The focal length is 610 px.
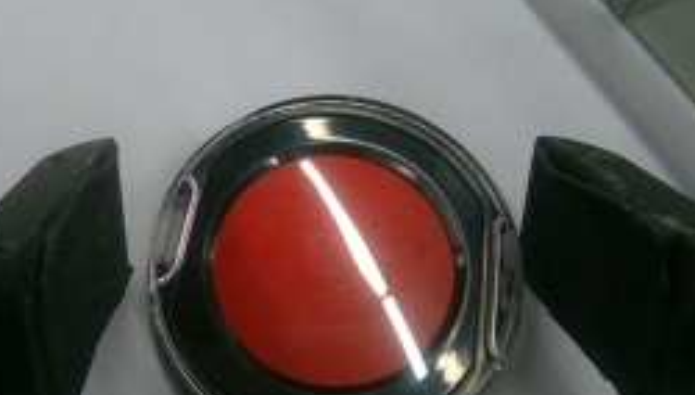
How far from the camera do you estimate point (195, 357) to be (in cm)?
9.3

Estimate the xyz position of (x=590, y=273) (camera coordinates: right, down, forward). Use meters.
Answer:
(0.031, 0.010, 0.081)

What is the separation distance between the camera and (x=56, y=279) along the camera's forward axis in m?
0.066

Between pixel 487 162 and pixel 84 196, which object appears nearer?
pixel 84 196

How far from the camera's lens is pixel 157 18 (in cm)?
12.7

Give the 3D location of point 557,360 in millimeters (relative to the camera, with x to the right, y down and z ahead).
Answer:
(34, 27, 105)

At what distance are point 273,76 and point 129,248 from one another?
45mm

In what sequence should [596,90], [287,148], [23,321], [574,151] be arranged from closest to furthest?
[23,321]
[574,151]
[287,148]
[596,90]

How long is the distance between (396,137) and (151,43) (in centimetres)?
5.7

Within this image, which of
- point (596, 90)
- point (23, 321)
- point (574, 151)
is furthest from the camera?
point (596, 90)

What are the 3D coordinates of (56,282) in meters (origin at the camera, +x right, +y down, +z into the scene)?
(-0.033, 0.010, 0.066)

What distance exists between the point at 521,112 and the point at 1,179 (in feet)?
0.335

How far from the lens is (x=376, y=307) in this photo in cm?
9.8

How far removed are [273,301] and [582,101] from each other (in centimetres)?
7.4

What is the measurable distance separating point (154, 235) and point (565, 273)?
6.3 cm

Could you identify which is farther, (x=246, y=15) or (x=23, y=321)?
(x=246, y=15)

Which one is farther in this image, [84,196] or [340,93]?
[340,93]

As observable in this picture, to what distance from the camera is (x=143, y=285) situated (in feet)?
0.338

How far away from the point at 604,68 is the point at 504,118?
2.5 centimetres

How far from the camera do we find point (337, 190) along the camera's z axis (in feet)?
0.344

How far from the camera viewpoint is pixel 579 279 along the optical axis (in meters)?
0.083

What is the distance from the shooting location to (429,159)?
0.353 feet

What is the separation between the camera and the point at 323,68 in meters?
0.124
